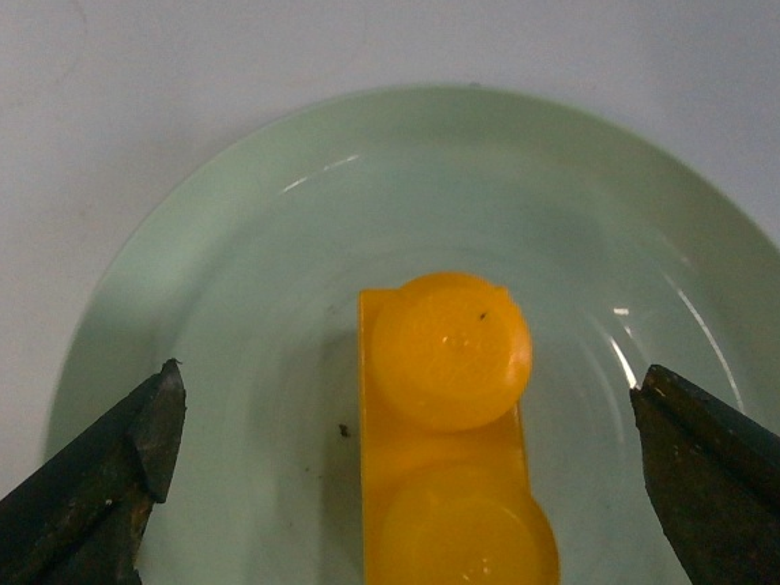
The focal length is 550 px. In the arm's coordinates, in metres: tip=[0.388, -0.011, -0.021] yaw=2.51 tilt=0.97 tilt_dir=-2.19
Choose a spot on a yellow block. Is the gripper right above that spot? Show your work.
Yellow block: pixel (448, 437)
Spot straight below the gripper: (404, 398)
Error right in the picture ≈ 0.007 m
Error up in the picture ≈ -0.007 m
Picture right, in the arm's axes = (cos(yaw), sin(yaw)) = (cos(2.51), sin(2.51)) = (-0.807, 0.590)
Picture up, in the arm's axes = (-sin(yaw), cos(yaw)) = (-0.590, -0.807)
Move = error right · picture right + error up · picture up = 0.007 · (-0.807, 0.590) + (-0.007) · (-0.590, -0.807) = (-0.002, 0.010) m
New position = tip + move = (0.388, -0.011) + (-0.002, 0.010) = (0.386, -0.001) m
Length of the move = √((-0.002)² + 0.010²) = 0.010 m
Lined up (within 0.02 m)? 0.010 < 0.02, so yes
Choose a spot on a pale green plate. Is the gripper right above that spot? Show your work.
Pale green plate: pixel (252, 244)
Spot straight below the gripper: (404, 398)
Error right in the picture ≈ -0.037 m
Error up in the picture ≈ 0.051 m
Picture right, in the arm's axes = (cos(yaw), sin(yaw)) = (cos(2.51), sin(2.51)) = (-0.807, 0.590)
Picture up, in the arm's axes = (-sin(yaw), cos(yaw)) = (-0.590, -0.807)
Move = error right · picture right + error up · picture up = -0.037 · (-0.807, 0.590) + 0.051 · (-0.590, -0.807) = (0.000, -0.063) m
New position = tip + move = (0.388, -0.011) + (0.000, -0.063) = (0.388, -0.074) m
Length of the move = √(0.000² + (-0.063)²) = 0.063 m
Lined up (within 0.02 m)? 0.063 ≥ 0.02, so no
